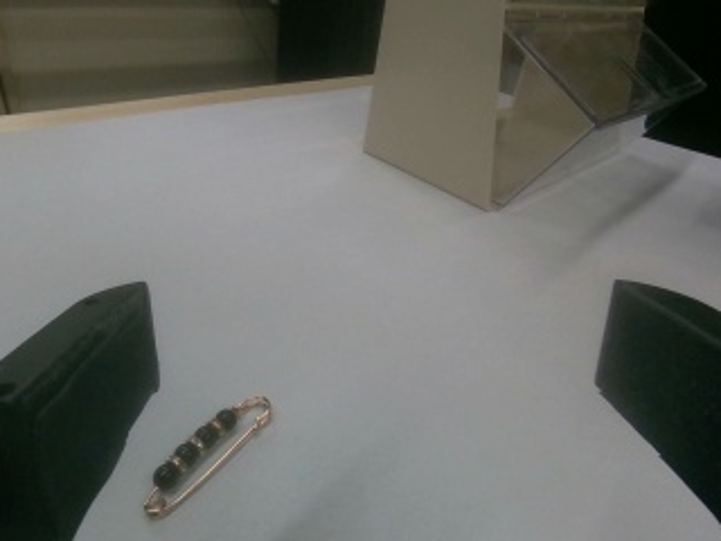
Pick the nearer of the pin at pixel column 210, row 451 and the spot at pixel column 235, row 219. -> pin at pixel column 210, row 451
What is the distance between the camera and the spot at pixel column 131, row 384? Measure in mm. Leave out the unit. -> 81
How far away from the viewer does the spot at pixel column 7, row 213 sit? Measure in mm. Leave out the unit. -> 267
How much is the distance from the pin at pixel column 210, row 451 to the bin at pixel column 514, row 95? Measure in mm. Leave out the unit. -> 283
